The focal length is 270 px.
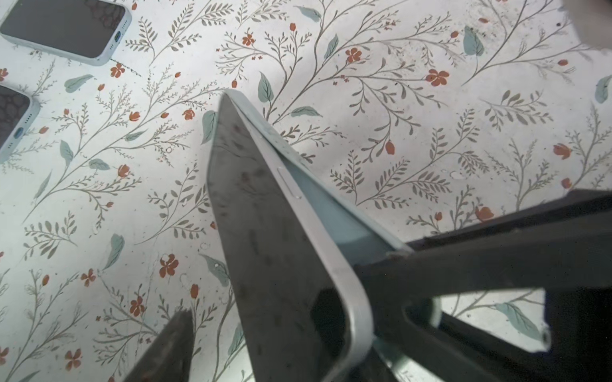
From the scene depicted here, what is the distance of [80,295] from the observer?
0.194 metres

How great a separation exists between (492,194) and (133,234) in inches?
11.34

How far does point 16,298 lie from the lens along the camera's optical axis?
0.189 metres

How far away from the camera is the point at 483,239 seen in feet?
0.267

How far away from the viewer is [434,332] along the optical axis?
0.279 ft

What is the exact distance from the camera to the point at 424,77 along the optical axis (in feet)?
0.853

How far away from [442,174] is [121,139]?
285 millimetres

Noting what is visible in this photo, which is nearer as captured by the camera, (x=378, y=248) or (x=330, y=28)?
(x=378, y=248)

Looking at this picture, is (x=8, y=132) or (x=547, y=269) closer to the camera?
(x=547, y=269)

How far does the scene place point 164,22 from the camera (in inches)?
10.48

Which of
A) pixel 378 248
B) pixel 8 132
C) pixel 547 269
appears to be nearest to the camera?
pixel 547 269

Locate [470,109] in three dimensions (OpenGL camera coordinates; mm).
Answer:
(136, 66, -253)

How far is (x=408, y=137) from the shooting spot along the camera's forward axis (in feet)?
0.801

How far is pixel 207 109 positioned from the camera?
242 mm

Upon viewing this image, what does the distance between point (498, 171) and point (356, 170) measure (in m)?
0.107

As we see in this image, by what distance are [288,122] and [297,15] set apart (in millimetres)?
119

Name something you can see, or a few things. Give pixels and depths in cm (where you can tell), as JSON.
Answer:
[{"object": "phone", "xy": [263, 225]}, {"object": "floral mat", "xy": [395, 39], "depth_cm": 27.0}]

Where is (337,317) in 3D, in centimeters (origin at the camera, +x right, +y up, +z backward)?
(0.7, -3.0, -7.3)
